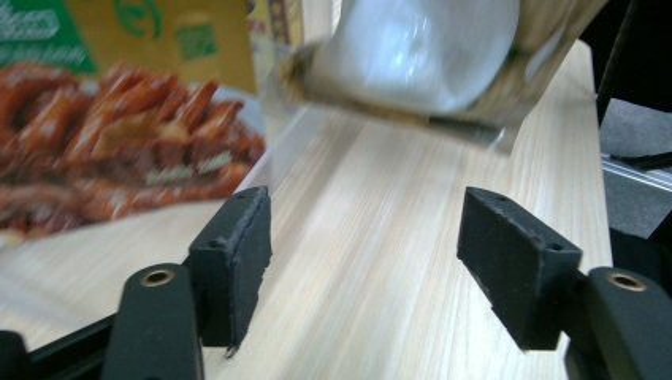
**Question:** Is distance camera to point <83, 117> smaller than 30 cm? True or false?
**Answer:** True.

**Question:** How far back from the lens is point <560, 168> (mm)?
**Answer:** 265 mm.

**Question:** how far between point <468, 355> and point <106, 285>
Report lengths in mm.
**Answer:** 189 mm.

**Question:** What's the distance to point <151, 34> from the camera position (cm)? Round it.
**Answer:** 13 cm.

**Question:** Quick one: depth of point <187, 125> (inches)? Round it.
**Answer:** 6 in.

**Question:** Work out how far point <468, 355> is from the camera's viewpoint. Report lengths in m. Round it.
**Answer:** 0.17 m.

